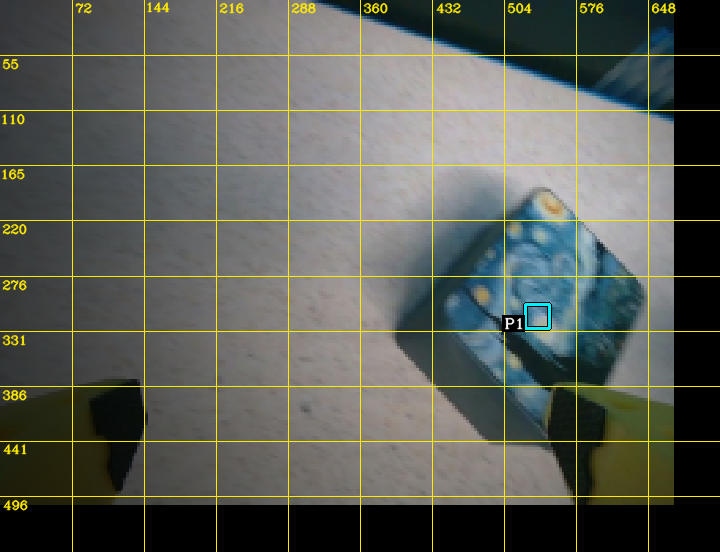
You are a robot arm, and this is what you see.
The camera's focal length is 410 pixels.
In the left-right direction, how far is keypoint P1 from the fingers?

5.5 inches right.

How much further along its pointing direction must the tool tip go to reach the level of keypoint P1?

6.9 inches.

